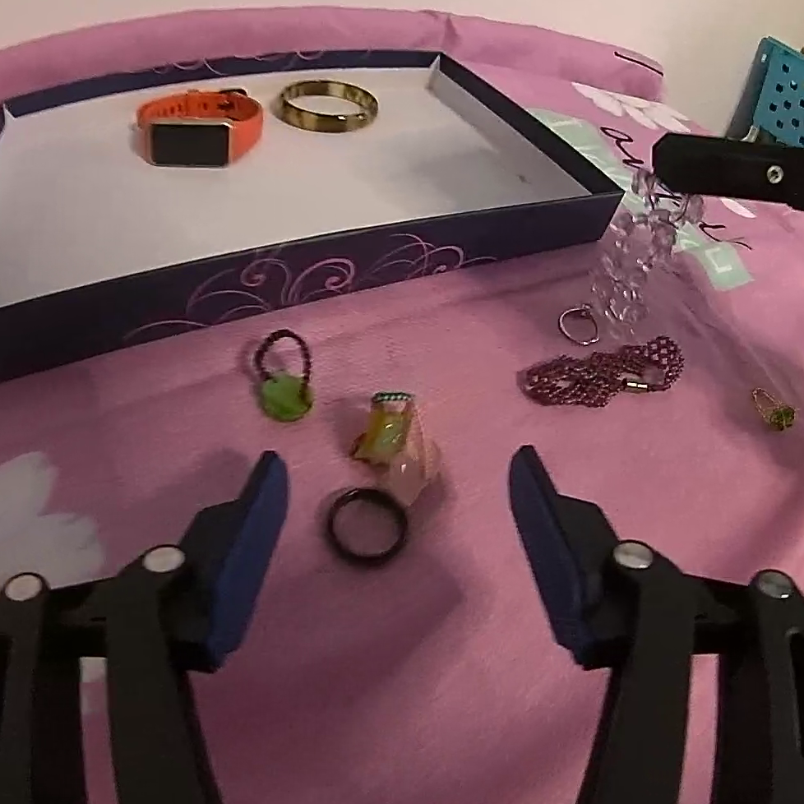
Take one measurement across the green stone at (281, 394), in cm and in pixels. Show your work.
Real size ≈ 1.6 cm
Endpoints: (269, 378), (301, 418)
Size in the image = √((301 - 269)² + (418 - 378)²) = 51 px
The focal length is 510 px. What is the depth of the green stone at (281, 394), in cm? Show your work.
Depth = focal length × real size / size in the image = 510 × 1.6 / 51 = 16.0 cm
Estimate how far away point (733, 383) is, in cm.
19.6
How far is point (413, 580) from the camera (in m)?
0.12
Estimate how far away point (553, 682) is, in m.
0.11
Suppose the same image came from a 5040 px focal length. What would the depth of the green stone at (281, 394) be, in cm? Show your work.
Depth = focal length × real size / size in the image = 5040 × 1.6 / 51 = 158.1 cm
